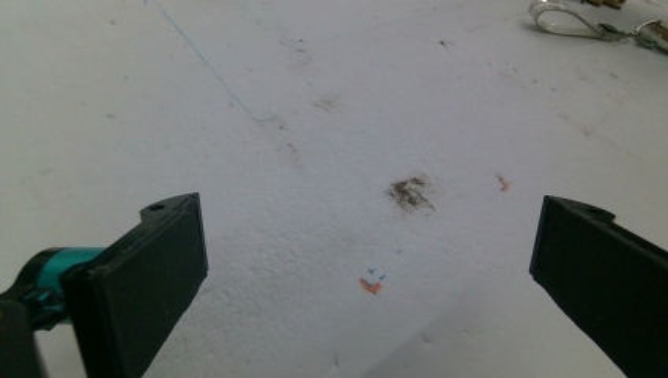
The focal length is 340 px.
what is distance of the spot at (534,174) to the camera
No need to be exact. -> 8 inches.
Tell me how far into the scene the spot at (241,57) sits, measured from the camera. No need to be exact. -> 9 inches.
Is the spot at (298,363) less than 2.4 inches from the camera? -> No.
Depth reading at the spot at (407,243)? No need to be exact. -> 6 inches.
How far away does the spot at (163,125) sit from the point where this was shot? No need to be exact. -> 7 inches.
What's the camera depth reading for the spot at (475,59)? No need to be exact. -> 10 inches.
So how far away from us is the spot at (590,318) in this picture? No need to be exact. -> 3 inches.
